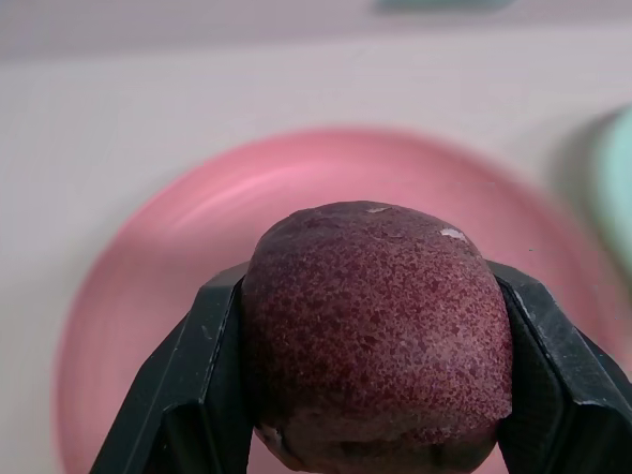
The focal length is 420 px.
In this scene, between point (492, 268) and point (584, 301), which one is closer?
point (492, 268)

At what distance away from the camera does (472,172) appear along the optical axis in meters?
0.210

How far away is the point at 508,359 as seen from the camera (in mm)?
69

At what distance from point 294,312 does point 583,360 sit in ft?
0.147

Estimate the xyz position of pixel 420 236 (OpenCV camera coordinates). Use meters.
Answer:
(0.019, 0.000, 0.076)

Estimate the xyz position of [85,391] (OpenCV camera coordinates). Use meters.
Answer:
(-0.087, 0.058, 0.159)

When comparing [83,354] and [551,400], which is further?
[83,354]

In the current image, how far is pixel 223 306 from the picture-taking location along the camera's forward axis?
7.5 cm

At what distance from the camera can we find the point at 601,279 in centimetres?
16.9

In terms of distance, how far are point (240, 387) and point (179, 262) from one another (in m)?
0.138

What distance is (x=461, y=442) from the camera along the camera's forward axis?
6.5cm

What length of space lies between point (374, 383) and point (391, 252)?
0.021 meters

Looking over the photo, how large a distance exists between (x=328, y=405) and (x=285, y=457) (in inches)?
0.71

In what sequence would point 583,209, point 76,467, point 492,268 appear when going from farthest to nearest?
point 583,209 > point 76,467 > point 492,268

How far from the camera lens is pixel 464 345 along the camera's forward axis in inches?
2.56

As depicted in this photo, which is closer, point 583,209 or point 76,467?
point 76,467

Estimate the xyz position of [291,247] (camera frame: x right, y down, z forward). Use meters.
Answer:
(-0.004, 0.002, 0.076)

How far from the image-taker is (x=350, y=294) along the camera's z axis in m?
0.067

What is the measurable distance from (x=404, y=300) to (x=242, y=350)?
0.030 meters

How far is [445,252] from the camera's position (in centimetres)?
7.4

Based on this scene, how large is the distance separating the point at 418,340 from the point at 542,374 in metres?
0.019

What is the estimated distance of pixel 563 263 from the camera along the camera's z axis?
17.1cm

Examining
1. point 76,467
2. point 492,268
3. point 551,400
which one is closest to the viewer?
point 551,400
